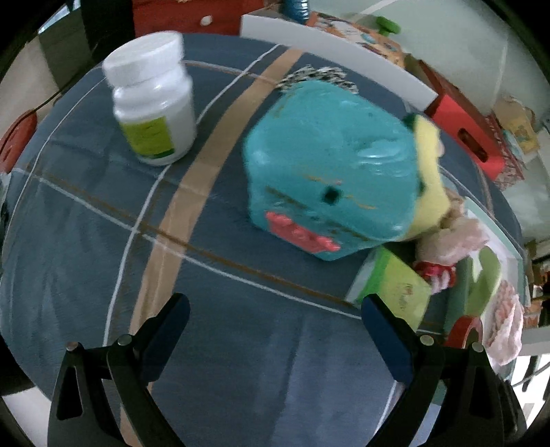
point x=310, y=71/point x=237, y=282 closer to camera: Point x=237, y=282
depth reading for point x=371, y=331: 3.6 inches
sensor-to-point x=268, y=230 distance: 5.6 inches
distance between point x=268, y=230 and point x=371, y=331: 3.5 inches
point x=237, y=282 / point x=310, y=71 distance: 8.7 inches
